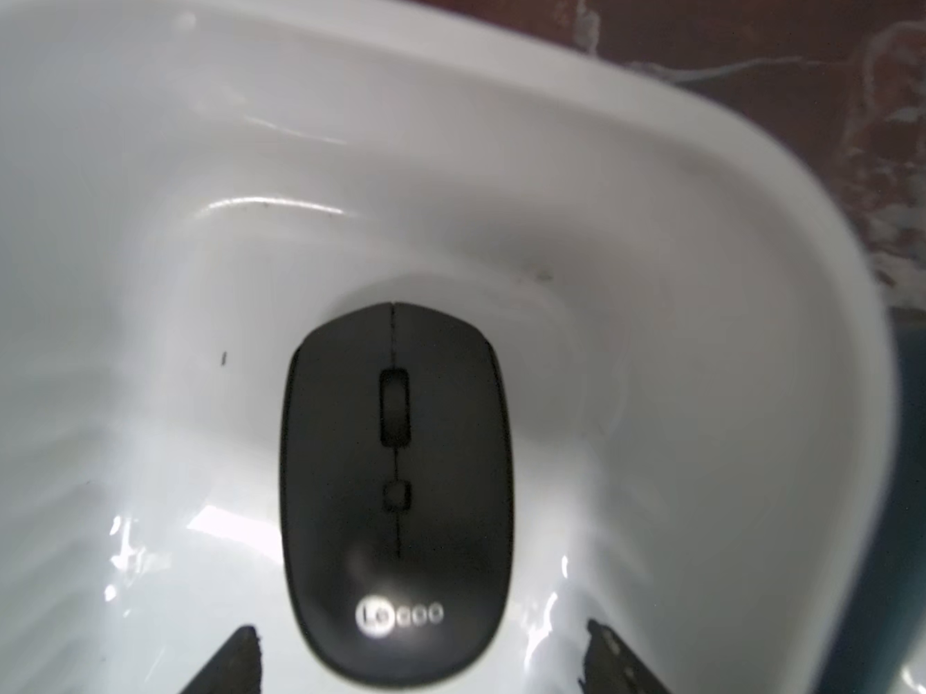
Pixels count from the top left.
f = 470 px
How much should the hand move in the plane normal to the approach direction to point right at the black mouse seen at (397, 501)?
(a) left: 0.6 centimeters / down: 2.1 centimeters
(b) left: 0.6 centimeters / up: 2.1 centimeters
b
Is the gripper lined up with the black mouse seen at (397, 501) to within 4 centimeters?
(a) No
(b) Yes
b
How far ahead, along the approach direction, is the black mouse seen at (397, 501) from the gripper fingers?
1.8 centimeters.
